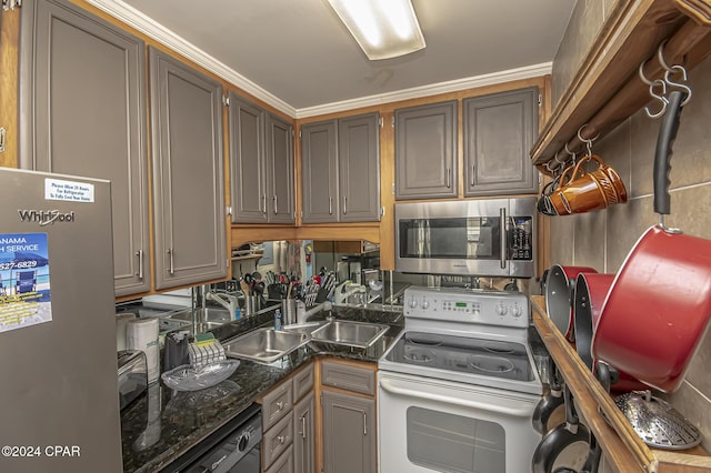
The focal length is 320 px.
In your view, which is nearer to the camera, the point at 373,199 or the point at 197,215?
the point at 197,215

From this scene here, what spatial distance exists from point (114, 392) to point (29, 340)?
9.8 inches

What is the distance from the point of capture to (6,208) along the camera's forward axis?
1.90 ft

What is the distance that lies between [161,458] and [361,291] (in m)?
1.61

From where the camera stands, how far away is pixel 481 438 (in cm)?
148

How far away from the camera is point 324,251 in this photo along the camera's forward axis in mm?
2549

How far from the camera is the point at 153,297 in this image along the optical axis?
160 centimetres

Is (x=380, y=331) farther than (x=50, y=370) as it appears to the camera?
Yes

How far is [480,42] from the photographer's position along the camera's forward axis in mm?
1507

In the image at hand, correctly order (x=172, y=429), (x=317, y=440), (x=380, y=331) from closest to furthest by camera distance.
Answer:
(x=172, y=429)
(x=317, y=440)
(x=380, y=331)

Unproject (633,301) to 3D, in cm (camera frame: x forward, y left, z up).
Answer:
(39, -34, -8)

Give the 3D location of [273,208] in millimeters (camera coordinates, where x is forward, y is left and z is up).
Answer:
(2068, 533, 185)

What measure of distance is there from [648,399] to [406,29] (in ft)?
4.35

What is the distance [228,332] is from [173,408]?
75cm

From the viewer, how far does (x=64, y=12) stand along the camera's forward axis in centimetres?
105

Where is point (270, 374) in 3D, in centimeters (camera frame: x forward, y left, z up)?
(150, 40, -65)

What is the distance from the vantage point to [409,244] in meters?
1.98

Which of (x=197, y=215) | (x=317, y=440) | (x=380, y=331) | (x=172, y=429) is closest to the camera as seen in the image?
(x=172, y=429)

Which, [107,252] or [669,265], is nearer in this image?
[669,265]

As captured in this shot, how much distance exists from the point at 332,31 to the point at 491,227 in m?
1.27

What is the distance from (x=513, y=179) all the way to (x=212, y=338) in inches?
72.8

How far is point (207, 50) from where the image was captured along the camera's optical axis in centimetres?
156

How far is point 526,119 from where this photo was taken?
173 centimetres
